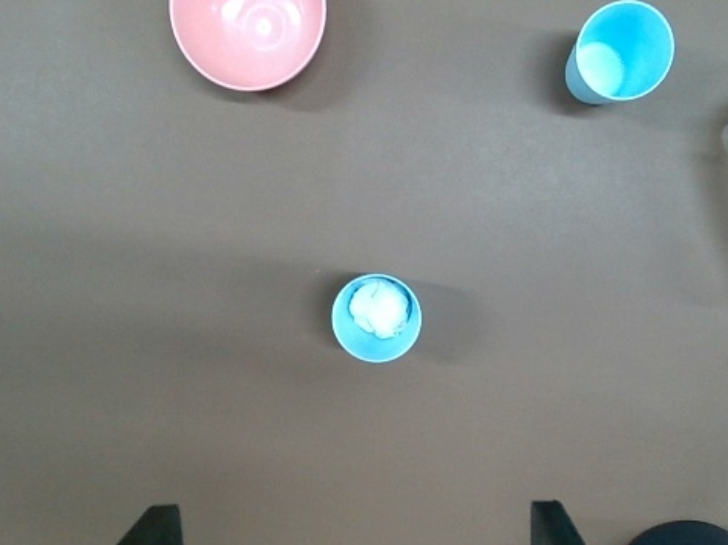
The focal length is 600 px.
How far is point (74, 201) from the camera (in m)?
0.59
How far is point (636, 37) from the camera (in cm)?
50.6
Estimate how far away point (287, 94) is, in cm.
56.2
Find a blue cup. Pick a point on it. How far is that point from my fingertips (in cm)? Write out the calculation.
Where the fingertips would meet: pixel (358, 510), depth ≈ 16.4 cm
Blue cup: pixel (619, 58), depth ≈ 53.9 cm
Forward = object depth - fingertip depth = 53.9 - 16.4 = 37.5 cm
Right of the fingertips ≈ 21.4 cm
Down from the fingertips ≈ -27.6 cm
Total distance = sqrt(forward^2 + right^2 + down^2) = sqrt(37.5^2 + 21.4^2 + (-27.6)^2) = 51.2 cm
